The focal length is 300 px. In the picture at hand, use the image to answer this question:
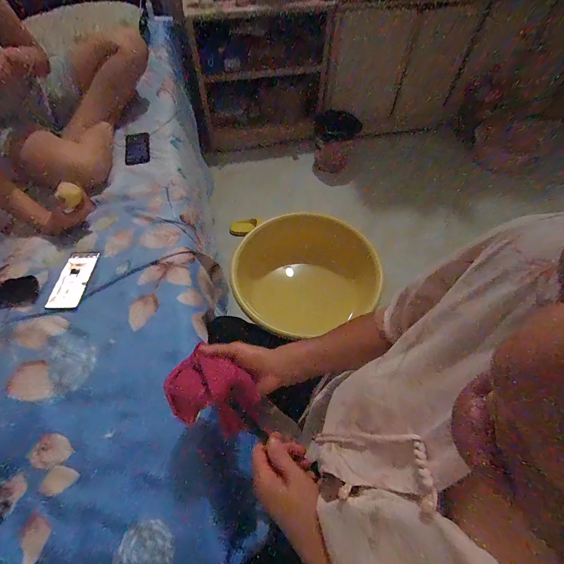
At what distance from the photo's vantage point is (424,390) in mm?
271

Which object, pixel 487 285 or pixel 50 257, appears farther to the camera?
pixel 50 257

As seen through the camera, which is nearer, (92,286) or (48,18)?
(92,286)

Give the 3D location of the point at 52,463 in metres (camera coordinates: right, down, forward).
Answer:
(-0.382, 0.304, 0.499)

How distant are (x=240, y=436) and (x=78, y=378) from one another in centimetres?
37.5

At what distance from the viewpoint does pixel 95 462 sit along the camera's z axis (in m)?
0.51

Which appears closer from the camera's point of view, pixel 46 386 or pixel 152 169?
pixel 46 386

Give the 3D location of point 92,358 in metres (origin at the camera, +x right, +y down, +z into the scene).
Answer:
(-0.381, 0.154, 0.603)

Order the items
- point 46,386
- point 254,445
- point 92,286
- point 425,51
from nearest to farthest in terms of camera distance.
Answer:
1. point 425,51
2. point 254,445
3. point 46,386
4. point 92,286

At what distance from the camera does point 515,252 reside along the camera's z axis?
22.8 centimetres

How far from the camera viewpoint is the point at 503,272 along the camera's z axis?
0.23m

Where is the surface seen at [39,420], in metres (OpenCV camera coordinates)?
(-0.434, 0.247, 0.535)

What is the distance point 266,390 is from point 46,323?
0.53 meters

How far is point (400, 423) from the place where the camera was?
28.2cm

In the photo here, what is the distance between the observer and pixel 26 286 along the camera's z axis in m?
0.69

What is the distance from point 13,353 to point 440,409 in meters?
0.77

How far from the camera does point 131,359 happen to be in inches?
24.01

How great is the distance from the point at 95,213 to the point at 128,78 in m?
0.58

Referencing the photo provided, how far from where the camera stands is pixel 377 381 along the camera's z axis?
12.84 inches

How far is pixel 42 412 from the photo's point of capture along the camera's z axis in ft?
1.78

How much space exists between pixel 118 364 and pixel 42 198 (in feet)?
1.92

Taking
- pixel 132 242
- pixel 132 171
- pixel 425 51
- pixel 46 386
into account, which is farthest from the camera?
pixel 132 171
